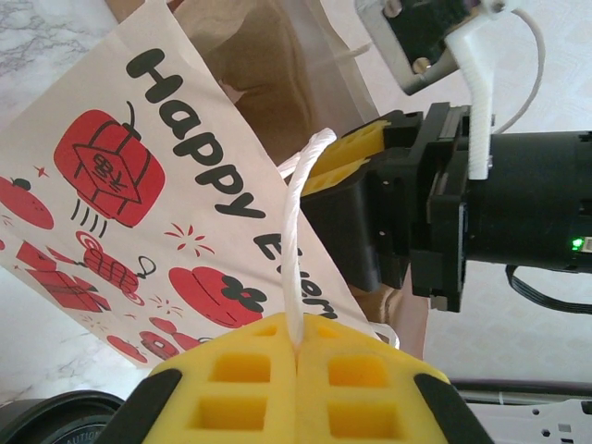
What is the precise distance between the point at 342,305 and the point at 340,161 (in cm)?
8.4

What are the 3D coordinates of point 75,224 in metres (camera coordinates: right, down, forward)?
(-0.115, 0.002, 0.188)

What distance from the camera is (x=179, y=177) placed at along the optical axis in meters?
0.14

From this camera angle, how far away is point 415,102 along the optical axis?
0.54 meters

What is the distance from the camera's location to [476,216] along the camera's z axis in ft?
0.46

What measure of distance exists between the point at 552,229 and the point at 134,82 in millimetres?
152

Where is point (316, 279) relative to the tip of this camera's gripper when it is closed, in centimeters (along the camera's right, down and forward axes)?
(0.8, -0.6, 5.0)

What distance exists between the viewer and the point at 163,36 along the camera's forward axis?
102mm

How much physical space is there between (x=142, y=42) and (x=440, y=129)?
11.7 centimetres

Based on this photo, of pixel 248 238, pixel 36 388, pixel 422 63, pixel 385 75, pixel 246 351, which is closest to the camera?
pixel 246 351

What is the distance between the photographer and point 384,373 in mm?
65

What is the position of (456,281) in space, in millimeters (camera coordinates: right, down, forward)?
(60, 23, 133)

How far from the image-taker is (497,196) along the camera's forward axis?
0.443 feet

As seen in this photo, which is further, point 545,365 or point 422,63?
point 545,365

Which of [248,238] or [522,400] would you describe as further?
[522,400]

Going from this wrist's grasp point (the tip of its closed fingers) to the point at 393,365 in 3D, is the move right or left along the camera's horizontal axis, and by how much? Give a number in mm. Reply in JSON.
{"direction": "right", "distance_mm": 17}

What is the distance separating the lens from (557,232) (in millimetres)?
128

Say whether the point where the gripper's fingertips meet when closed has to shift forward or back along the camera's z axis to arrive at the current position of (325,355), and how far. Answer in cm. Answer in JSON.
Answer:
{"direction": "back", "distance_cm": 2.6}

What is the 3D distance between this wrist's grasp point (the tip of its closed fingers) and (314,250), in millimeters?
46

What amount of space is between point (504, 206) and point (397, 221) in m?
0.04

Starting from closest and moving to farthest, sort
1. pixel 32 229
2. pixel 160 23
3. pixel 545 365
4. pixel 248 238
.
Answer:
pixel 160 23, pixel 248 238, pixel 32 229, pixel 545 365

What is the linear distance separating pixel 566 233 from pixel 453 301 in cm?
4.6

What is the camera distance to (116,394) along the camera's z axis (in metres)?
0.32

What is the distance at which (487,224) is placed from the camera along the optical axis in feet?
0.45

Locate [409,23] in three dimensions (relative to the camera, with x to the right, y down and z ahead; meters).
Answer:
(0.037, -0.064, 0.117)

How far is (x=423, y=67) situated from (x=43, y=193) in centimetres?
18.3

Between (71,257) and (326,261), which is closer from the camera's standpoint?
(326,261)
